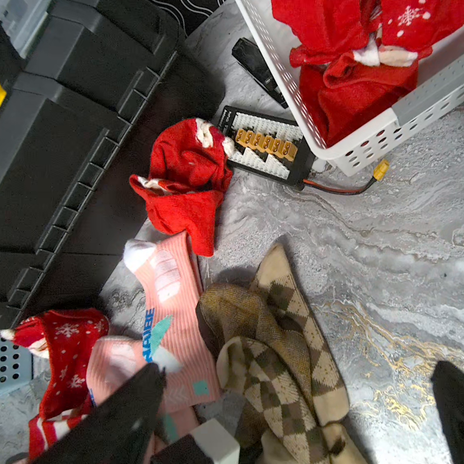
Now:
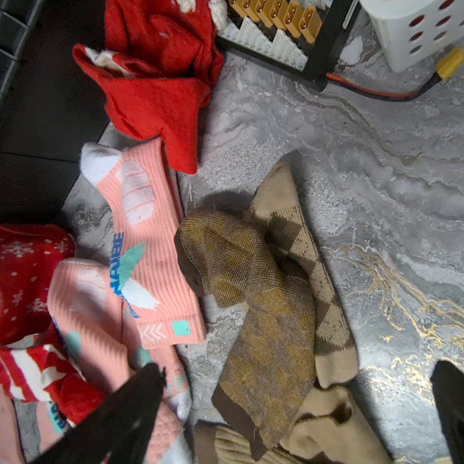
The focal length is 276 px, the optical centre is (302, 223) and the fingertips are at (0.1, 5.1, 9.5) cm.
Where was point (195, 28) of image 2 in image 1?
[212, 157]
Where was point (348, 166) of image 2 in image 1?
[324, 240]
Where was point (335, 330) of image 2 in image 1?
[326, 373]
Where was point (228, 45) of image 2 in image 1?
[235, 164]
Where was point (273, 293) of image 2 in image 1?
[275, 345]
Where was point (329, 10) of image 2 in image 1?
[301, 141]
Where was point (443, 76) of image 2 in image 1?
[377, 178]
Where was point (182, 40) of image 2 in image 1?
[204, 165]
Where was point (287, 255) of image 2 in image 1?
[284, 314]
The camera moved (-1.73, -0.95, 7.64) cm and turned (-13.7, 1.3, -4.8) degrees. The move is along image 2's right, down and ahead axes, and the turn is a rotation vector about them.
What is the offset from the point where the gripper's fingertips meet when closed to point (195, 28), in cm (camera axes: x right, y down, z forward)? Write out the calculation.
Match in image 1: (212, 157)
Lens distortion: small, but non-square pixels can throw off triangulation
Estimated depth ≈ 23.7 cm
Right of the camera ≈ -9.2 cm
Down from the camera ≈ -15.6 cm
From the fingertips = (right, down, depth) - fingertips = (-9.2, -15.6, 23.7) - (0.1, 5.1, 9.5) = (-9.3, -20.7, 14.2) cm
Between the fingers? no
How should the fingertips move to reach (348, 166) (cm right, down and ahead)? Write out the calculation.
Match in image 1: (324, 240)
Lens distortion: small
Corrected for the turn = (324, 240) rotated by (13.7, -1.3, 4.8) degrees = (319, 175)
Disparity in x = 319 - 348 = -29 px
Pixels from centre = 319 - 302 = 17 px
Depth = (focal length · move right - pixels from centre · move ahead) / disparity = (276 · (-1.73) - 17 · 7.64) / (-29) = (-477.48 - 129.88) / (-29) = -607.36 / (-29) = 20.9 cm
Right of the camera ≈ 3.5 cm
Down from the camera ≈ -4.0 cm
From the fingertips = (right, down, depth) - fingertips = (3.5, -4.0, 20.9) - (0.1, 5.1, 9.5) = (3.4, -9.1, 11.4) cm
Between the fingers? no
